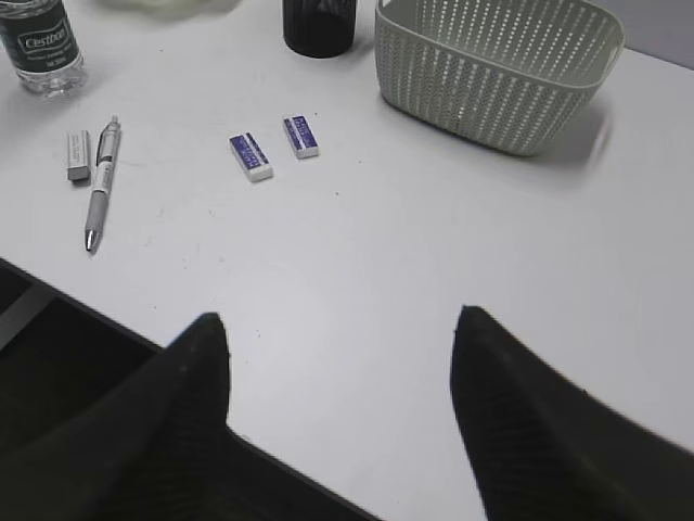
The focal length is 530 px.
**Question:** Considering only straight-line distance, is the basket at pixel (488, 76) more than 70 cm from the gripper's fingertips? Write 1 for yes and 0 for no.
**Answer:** 0

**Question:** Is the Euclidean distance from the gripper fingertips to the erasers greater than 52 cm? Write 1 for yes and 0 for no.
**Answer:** 0

